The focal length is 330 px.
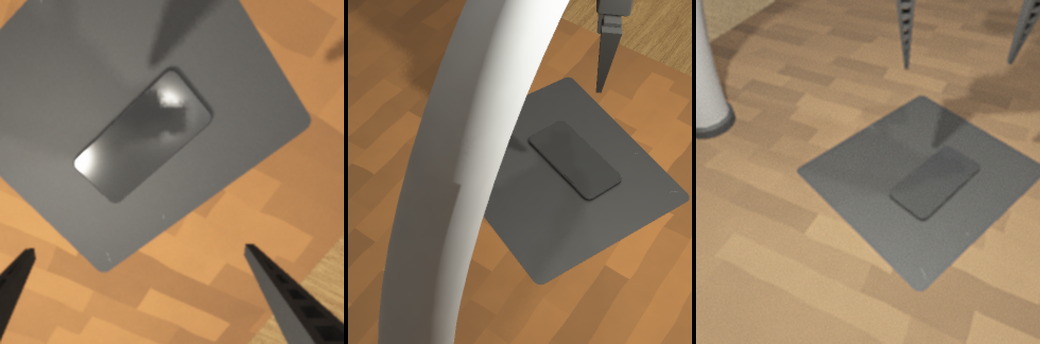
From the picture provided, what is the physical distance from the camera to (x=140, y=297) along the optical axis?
1.326 ft

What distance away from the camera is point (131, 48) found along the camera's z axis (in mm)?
316

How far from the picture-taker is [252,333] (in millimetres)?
441

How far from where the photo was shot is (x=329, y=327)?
10.7 centimetres

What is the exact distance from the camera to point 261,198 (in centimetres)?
37.9

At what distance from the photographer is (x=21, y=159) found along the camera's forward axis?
334 mm

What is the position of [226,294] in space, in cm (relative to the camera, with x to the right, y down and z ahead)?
(6.8, 15.8, 41.6)

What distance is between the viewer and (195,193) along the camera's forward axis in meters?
0.368

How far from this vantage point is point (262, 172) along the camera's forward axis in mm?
370

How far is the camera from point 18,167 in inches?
13.23
